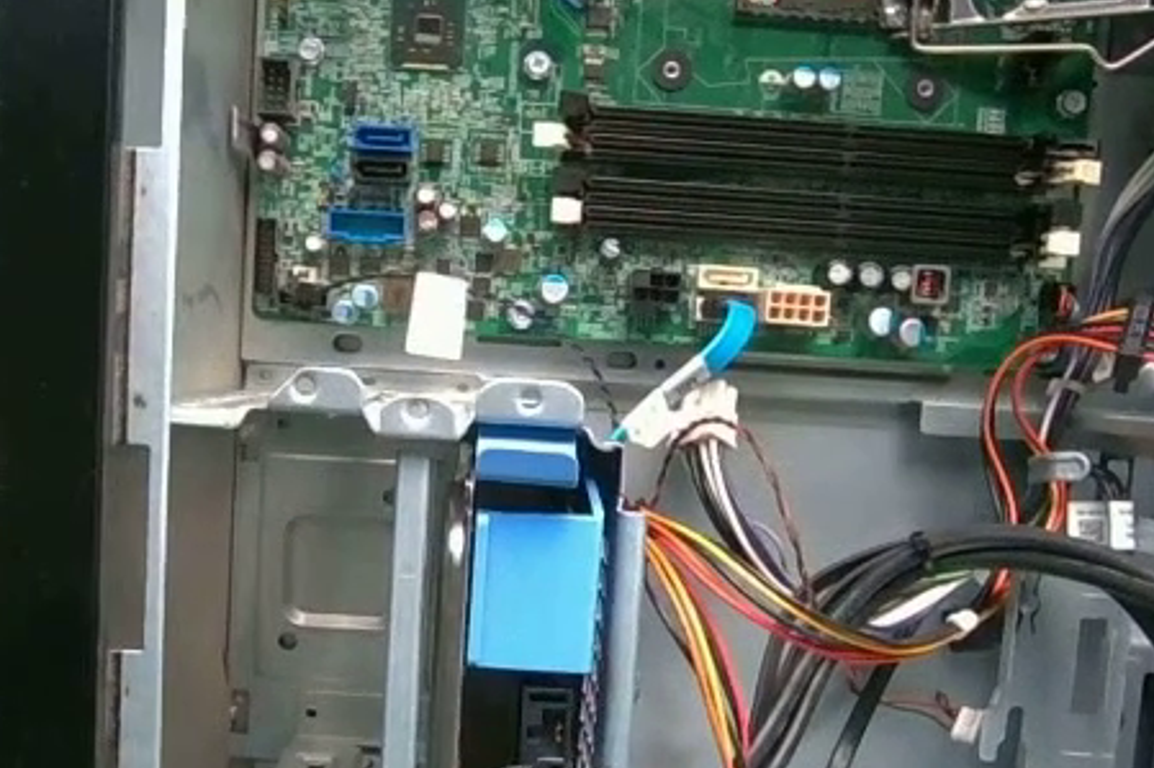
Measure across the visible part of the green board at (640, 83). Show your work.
Physical span ≈ 23.4 cm
Opposite edges: (294, 83), (1091, 83)
Span in pixels = 1091 − 294 = 797 px
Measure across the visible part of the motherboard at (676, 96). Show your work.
Physical span ≈ 24.3 cm
Opposite edges: (255, 96), (1088, 96)
Span in pixels = 1088 − 255 = 833 px
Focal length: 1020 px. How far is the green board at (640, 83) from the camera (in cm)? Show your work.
Depth = focal length × physical span / span in pixels = 1020 × 23.4 / 797 = 29.9 cm
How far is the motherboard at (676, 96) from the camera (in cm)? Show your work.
Depth = focal length × physical span / span in pixels = 1020 × 24.3 / 833 = 29.8 cm
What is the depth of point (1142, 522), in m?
0.267
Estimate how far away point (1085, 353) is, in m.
0.291
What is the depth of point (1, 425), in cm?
14.7
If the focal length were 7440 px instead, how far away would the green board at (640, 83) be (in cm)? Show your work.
Depth = focal length × physical span / span in pixels = 7440 × 23.4 / 797 = 218.4 cm
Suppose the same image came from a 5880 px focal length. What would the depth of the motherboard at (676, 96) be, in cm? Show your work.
Depth = focal length × physical span / span in pixels = 5880 × 24.3 / 833 = 171.5 cm
